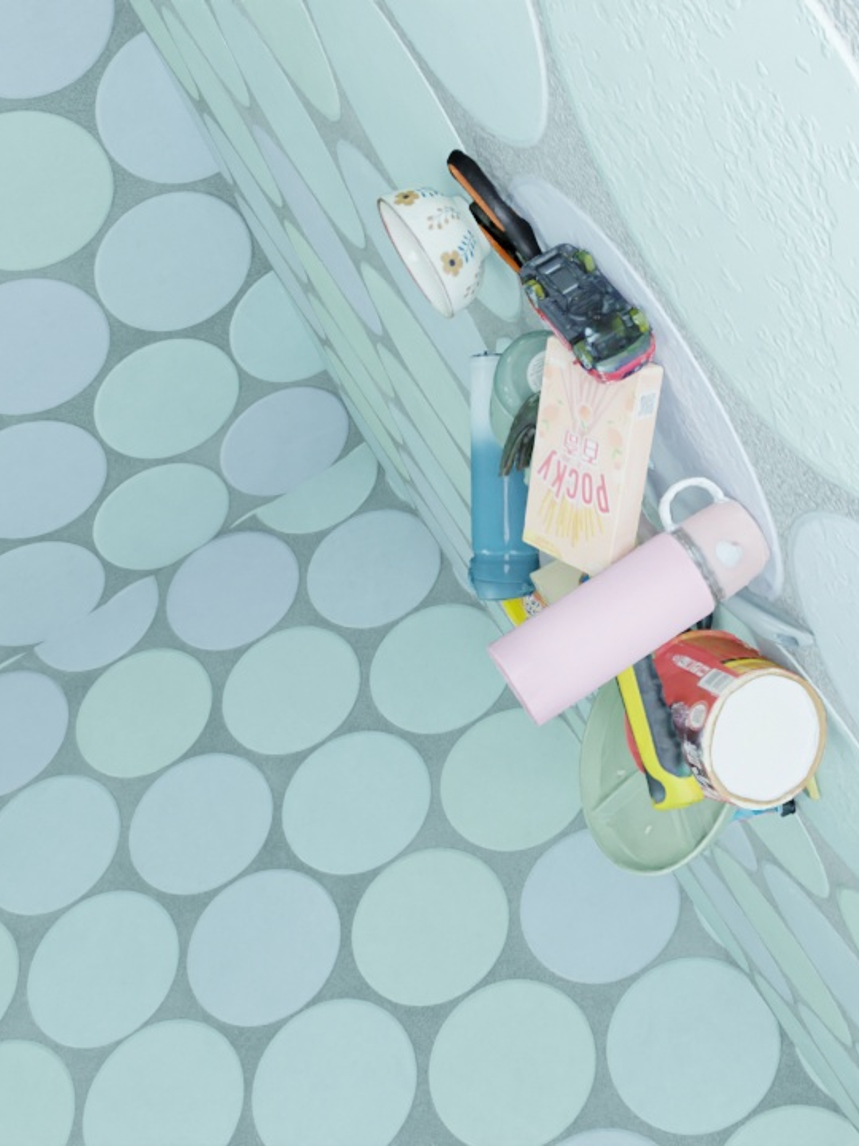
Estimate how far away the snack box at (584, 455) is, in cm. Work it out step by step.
Opposite edges: (556, 336), (596, 573)
True span across the line of sight ≈ 16.7 cm
Span in pixels = √((596 - 556)² + (573 - 336)²) = 240 px
Focal length ≈ 1460 px
Distance = focal length · true span / span in pixels = 1460 · 16.7 / 240 = 101.6 cm
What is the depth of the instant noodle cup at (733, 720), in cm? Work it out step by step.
Opposite edges: (624, 717), (826, 717)
True span across the line of sight ≈ 15.7 cm
Span in pixels = 826 - 624 = 202 px
Distance = focal length · true span / span in pixels = 1460 · 15.7 / 202 = 113.5 cm
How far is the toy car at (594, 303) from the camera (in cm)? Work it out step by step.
Opposite edges: (540, 253), (638, 370)
True span across the line of sight ≈ 10.0 cm
Span in pixels = √((638 - 540)² + (370 - 253)²) = 153 px
Distance = focal length · true span / span in pixels = 1460 · 10.0 / 153 = 95.4 cm
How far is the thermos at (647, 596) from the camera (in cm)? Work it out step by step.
Opposite edges: (511, 689), (757, 525)
True span across the line of sight ≈ 20.1 cm
Span in pixels = √((757 - 511)² + (689 - 525)²) = 296 px
Distance = focal length · true span / span in pixels = 1460 · 20.1 / 296 = 99.1 cm
